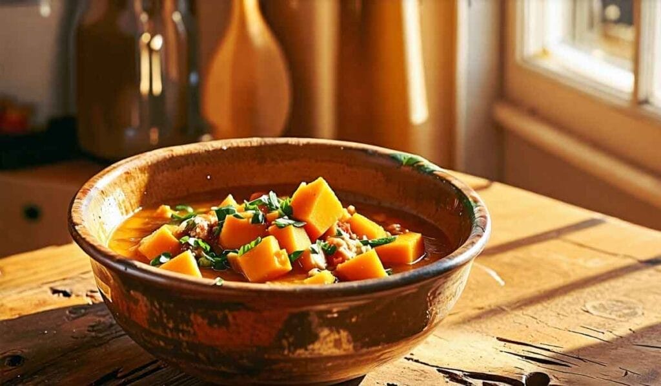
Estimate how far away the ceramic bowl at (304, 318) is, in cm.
79.4
